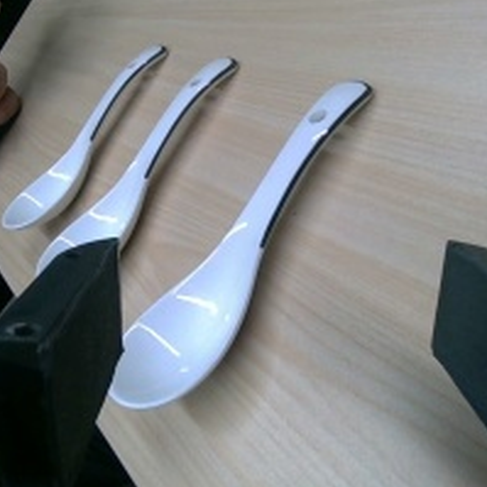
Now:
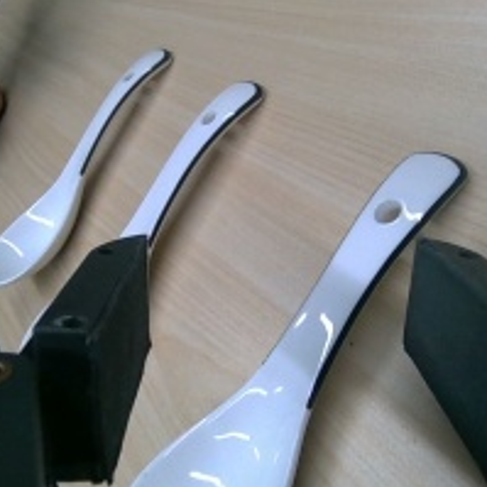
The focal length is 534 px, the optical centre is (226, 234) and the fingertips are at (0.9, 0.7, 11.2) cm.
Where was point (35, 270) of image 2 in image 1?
[45, 220]
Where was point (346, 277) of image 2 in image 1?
[285, 162]
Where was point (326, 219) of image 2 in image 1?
[278, 139]
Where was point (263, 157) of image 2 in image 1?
[235, 108]
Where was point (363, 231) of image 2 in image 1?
[299, 133]
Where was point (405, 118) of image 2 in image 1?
[335, 65]
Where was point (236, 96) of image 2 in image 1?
[215, 66]
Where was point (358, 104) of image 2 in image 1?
[304, 61]
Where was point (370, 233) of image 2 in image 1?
[304, 133]
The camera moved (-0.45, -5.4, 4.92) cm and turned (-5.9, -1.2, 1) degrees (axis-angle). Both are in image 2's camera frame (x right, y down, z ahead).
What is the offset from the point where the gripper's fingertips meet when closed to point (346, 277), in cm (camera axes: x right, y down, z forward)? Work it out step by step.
In image 1: (285, 162)
Lens distortion: small
Without the rotation = (285, 162) rotated by (5.9, 1.2, -1) degrees = (296, 104)
Disparity in y = 104 − 277 = -173 px
Pixels from centre = 104 − 234 = -130 px
Depth = (focal length × move down − pixels from centre × move ahead) ÷ disparity = (534 × (-5.4) − (-130) × 4.92) ÷ (-173) = (-2883.6 − (-639.6)) ÷ (-173) = -2244 ÷ (-173) = 13.0 cm
Right of the camera = (x − centre x) × depth ÷ focal length = (346 − 226) × 13.0 ÷ 534 = 2.9 cm
Down from the camera = (y − centre y) × depth ÷ focal length = (277 − 234) × 13.0 ÷ 534 = 1.0 cm
Offset = (right, down, depth) − fingertips = (2.9, 1.0, 13.0) − (0.9, 0.7, 11.2) = (2.0, 0.3, 1.8) cm
Between the fingers? maybe
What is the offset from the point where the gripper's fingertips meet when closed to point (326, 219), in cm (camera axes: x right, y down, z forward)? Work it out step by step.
In image 1: (278, 139)
Lens distortion: small
Without the rotation = (278, 139) rotated by (5.9, 1.2, -1) degrees = (289, 80)
Disparity in y = 80 − 219 = -139 px
Pixels from centre = 80 − 234 = -154 px
Depth = (focal length × move down − pixels from centre × move ahead) ÷ disparity = (534 × (-5.4) − (-154) × 4.92) ÷ (-139) = (-2883.6 − (-757.68)) ÷ (-139) = -2125.92 ÷ (-139) = 15.3 cm
Right of the camera = (x − centre x) × depth ÷ focal length = (326 − 226) × 15.3 ÷ 534 = 2.9 cm
Down from the camera = (y − centre y) × depth ÷ focal length = (219 − 234) × 15.3 ÷ 534 = -0.4 cm
Offset = (right, down, depth) − fingertips = (2.9, -0.4, 15.3) − (0.9, 0.7, 11.2) = (2.0, -1.1, 4.1) cm
Between the fingers? no
